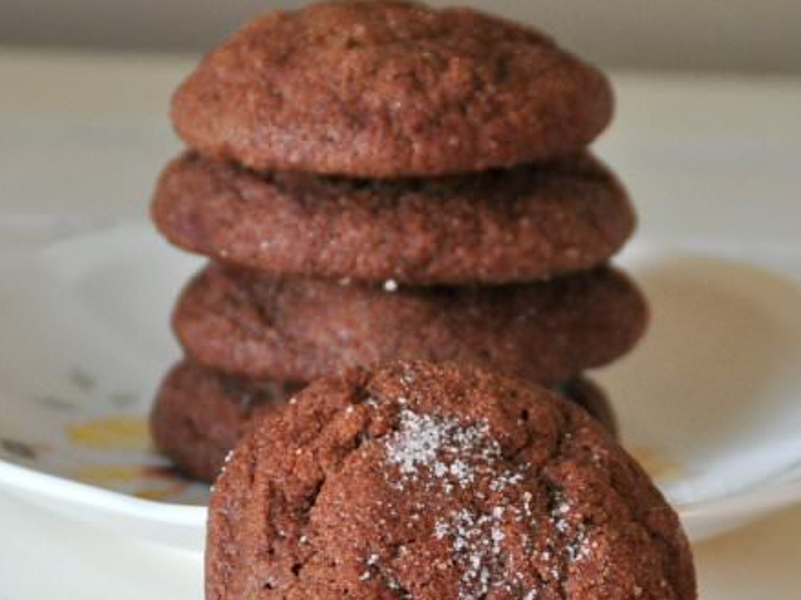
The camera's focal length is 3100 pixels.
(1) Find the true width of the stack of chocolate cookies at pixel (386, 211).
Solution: 6.9cm
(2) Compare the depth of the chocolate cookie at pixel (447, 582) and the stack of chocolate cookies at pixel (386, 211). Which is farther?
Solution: The stack of chocolate cookies
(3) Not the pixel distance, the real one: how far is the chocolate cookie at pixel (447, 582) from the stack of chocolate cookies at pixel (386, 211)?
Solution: 9.5cm
